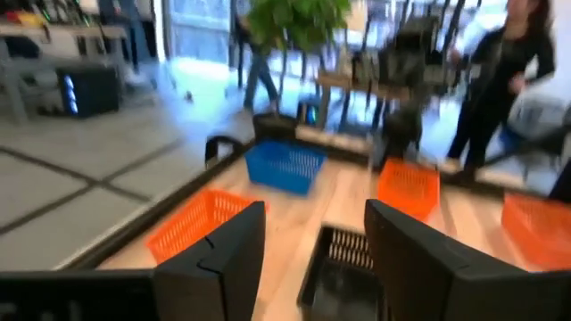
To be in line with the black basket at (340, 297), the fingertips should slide 6 centimeters to the right.
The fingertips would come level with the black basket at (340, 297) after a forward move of 19 centimeters.
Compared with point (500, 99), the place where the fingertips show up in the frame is lower.
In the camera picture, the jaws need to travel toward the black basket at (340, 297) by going down.
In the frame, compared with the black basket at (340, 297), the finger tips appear higher.
